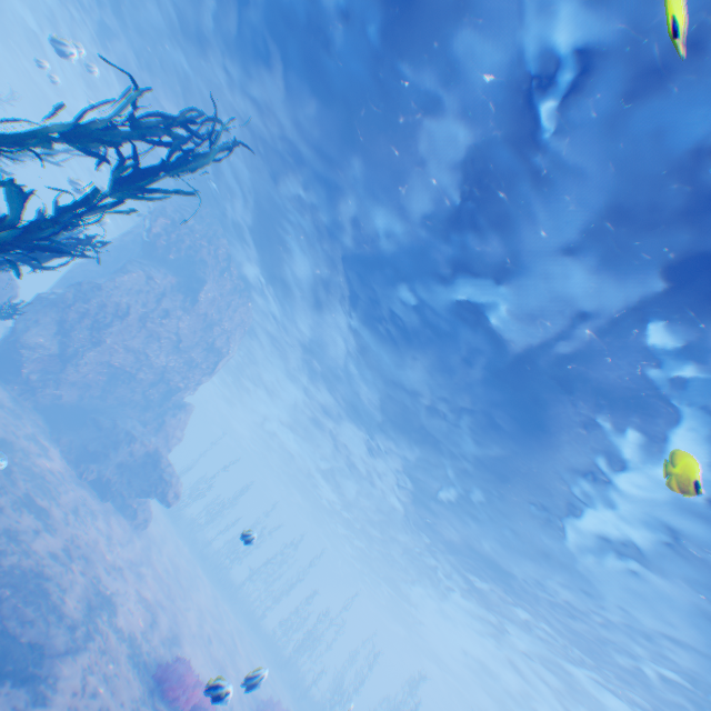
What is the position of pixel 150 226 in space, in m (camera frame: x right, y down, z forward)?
(-11.27, -7.12, 19.55)

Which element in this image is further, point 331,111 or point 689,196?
point 331,111

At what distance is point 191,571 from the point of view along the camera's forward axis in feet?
78.0

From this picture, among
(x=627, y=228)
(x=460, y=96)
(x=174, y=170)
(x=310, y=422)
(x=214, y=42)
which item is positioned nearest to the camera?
(x=174, y=170)

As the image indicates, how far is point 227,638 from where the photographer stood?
789 inches

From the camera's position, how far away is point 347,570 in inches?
2378

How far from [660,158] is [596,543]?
13017 mm

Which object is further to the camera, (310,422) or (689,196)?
(310,422)

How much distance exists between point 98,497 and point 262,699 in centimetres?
1270

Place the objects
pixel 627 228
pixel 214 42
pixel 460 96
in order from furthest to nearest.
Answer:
pixel 214 42 → pixel 460 96 → pixel 627 228

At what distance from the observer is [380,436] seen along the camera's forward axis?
70.9ft

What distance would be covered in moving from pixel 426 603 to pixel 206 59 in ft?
145

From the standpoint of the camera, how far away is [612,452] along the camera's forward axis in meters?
10.6

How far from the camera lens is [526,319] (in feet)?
33.6

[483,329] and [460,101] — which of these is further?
[483,329]

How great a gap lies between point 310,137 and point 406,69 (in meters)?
4.56

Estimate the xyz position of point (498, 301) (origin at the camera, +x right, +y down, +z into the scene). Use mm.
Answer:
(4251, -1604, 10586)

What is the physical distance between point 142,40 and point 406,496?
28.6m

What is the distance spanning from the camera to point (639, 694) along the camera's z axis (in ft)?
54.7

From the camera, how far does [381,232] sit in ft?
40.9

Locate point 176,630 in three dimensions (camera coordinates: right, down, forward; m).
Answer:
(-6.88, 10.54, 13.62)

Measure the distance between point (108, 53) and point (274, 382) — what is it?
23392mm

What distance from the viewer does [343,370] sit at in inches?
802
